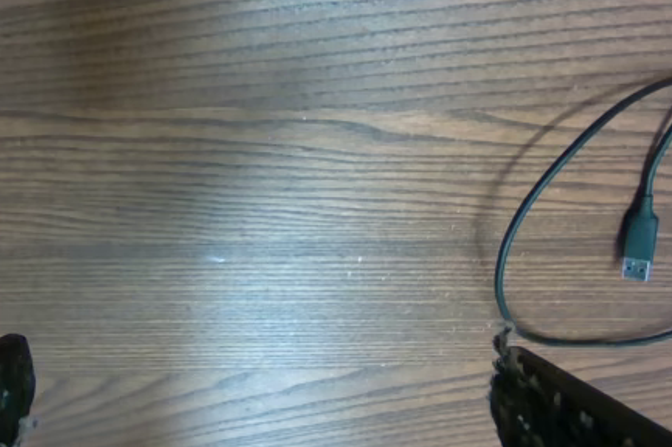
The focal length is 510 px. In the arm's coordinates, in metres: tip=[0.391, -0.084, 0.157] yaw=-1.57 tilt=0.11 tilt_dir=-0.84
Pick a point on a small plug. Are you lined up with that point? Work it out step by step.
Small plug: at (643, 221)
Going straight down, the gripper lands at: (242, 130)
Error right in the picture ≈ 0.219 m
Error up in the picture ≈ -0.051 m
Picture right, in the arm's axes = (cos(yaw), sin(yaw)) = (cos(-1.57), sin(-1.57)) = (0.001, -1.000)
Picture up, in the arm's axes = (-sin(yaw), cos(yaw)) = (1.000, 0.001)
Move = error right * picture right + error up * picture up = 0.219 * (0.001, -1.000) + (-0.051) * (1.000, 0.001) = (-0.051, -0.219) m
Goal = tip + move = (0.391, -0.084) + (-0.051, -0.219) = (0.340, -0.303) m
Distance to move = sqrt((-0.051)^2 + (-0.219)^2) = 0.225 m
Lined up (within 0.02 m)? 0.225 >= 0.02, so no
